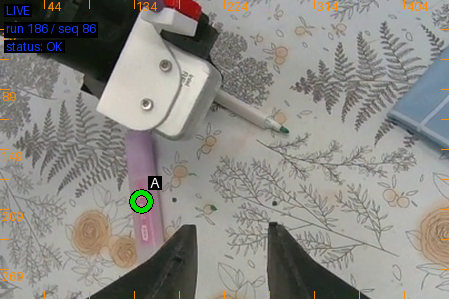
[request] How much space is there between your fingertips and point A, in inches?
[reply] about 8.6 inches
